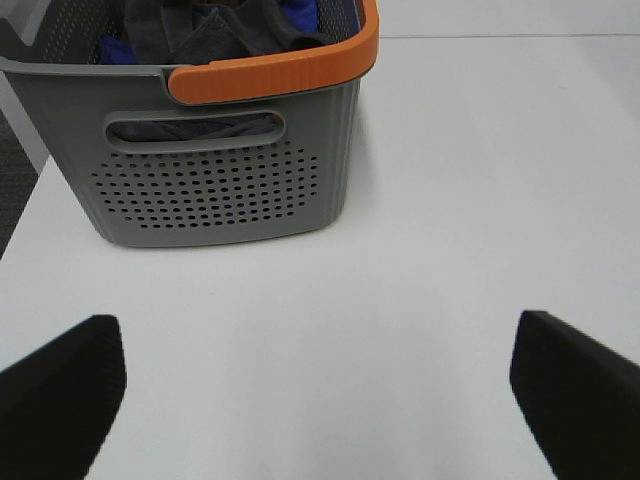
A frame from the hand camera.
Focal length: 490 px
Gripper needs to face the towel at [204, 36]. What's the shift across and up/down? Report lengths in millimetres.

left: 100 and up: 67

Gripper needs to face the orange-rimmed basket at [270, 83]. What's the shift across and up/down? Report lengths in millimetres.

left: 27 and up: 41

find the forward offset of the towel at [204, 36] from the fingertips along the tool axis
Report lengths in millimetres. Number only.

390

